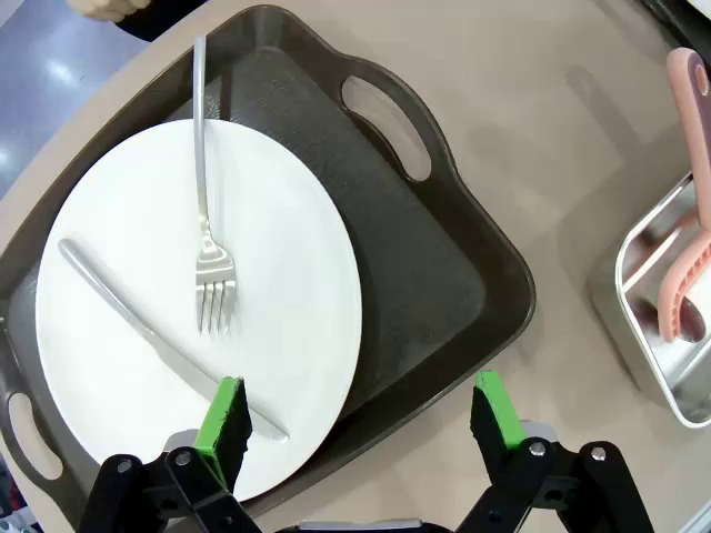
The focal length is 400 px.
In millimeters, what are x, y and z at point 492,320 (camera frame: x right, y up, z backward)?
(79, -27, -220)

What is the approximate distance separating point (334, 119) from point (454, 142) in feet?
0.26

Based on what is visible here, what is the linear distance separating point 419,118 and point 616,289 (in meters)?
0.14

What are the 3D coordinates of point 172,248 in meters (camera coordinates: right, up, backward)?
(-0.119, 0.016, -0.246)

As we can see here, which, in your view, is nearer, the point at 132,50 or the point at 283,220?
the point at 283,220

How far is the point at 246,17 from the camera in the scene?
9.74 inches

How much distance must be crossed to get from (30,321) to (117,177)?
15.9cm

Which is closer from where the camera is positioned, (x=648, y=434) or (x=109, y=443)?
(x=648, y=434)

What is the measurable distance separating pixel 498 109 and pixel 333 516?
29.3cm

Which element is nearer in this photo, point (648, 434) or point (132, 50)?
point (648, 434)

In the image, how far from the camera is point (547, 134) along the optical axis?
241 millimetres

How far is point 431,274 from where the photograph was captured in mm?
236

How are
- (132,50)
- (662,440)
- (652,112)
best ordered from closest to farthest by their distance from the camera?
(662,440), (652,112), (132,50)

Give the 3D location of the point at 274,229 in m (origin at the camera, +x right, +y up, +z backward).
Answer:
(-0.047, 0.026, -0.235)

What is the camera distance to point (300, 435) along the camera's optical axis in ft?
0.72

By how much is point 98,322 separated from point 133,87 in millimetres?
200

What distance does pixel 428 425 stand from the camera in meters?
0.23

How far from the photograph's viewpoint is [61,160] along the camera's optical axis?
28.9 cm

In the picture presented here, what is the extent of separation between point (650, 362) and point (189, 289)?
27.2 cm

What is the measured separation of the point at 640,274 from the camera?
0.731 feet

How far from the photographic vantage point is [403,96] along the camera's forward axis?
217mm

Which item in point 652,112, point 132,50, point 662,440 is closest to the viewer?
point 662,440

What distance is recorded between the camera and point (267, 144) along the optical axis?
237 mm
